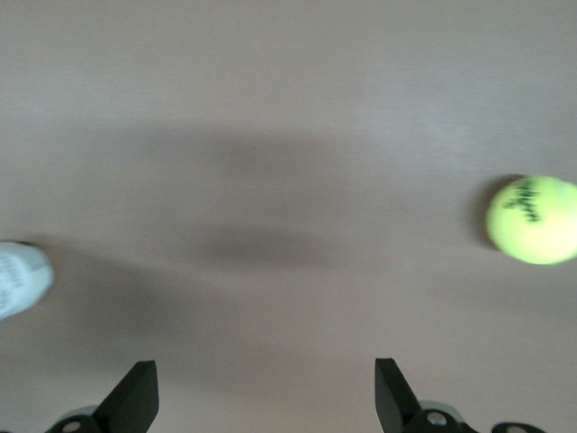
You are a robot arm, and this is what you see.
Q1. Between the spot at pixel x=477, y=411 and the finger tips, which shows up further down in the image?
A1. The spot at pixel x=477, y=411

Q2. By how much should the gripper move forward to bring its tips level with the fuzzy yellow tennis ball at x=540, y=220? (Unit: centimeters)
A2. 10.6 centimeters

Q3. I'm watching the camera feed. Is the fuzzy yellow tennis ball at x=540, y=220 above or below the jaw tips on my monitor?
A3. Above

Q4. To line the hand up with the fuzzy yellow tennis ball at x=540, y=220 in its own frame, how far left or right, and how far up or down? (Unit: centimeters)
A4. Right: 19.2 centimeters, up: 5.5 centimeters

